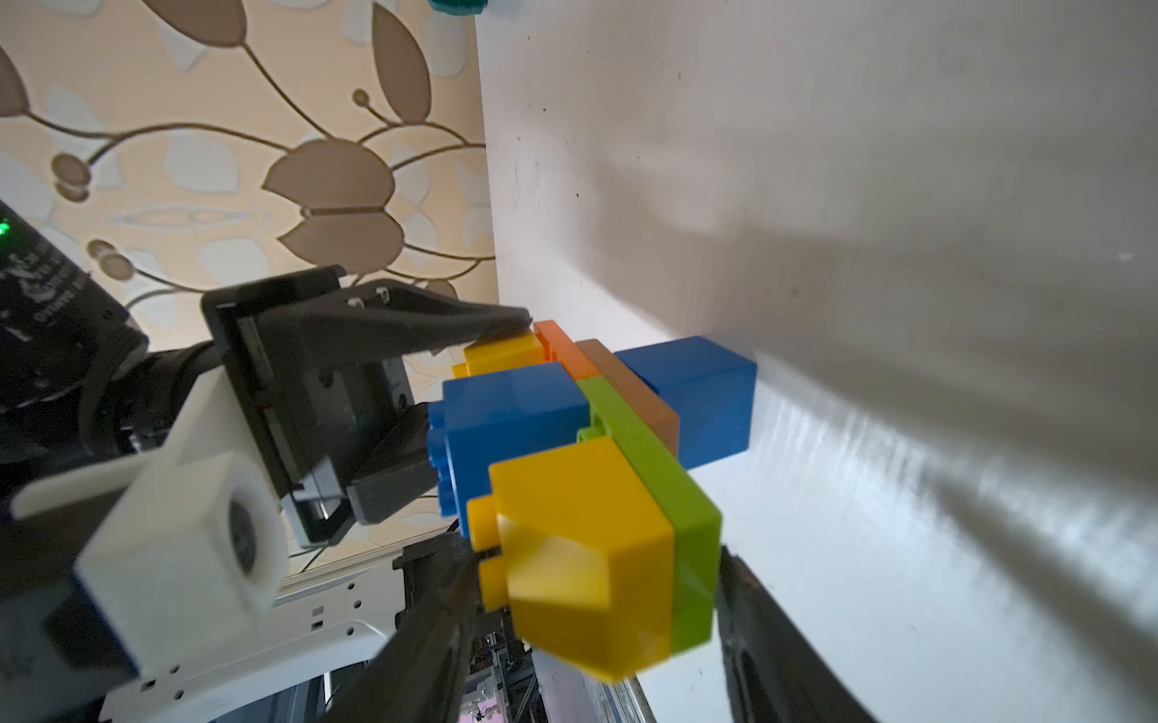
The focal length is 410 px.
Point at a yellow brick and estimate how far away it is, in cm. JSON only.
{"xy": [585, 528], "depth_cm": 7.6}
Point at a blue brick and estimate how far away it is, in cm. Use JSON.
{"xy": [701, 378], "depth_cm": 12.7}
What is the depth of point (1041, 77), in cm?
6.3
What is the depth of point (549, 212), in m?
0.262
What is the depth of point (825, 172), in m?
0.096
